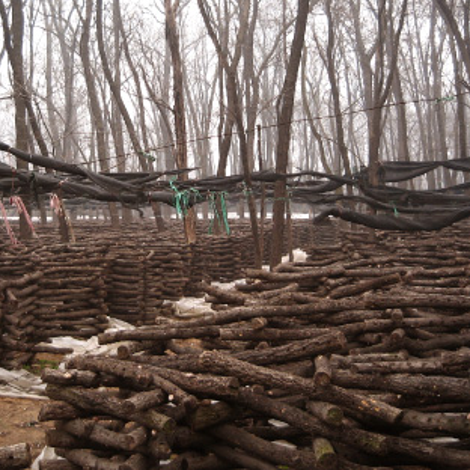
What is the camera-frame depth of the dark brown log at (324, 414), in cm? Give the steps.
Edges: (305, 404), (344, 418)
Real span across the view ≈ 20.0 cm
Span in pixels = √((344 − 305)² + (418 − 404)²) = 41 px
Focal length ≈ 600 px
Depth = focal length × real span ÷ span in pixels = 600 × 20.0 ÷ 41 = 292.7 cm
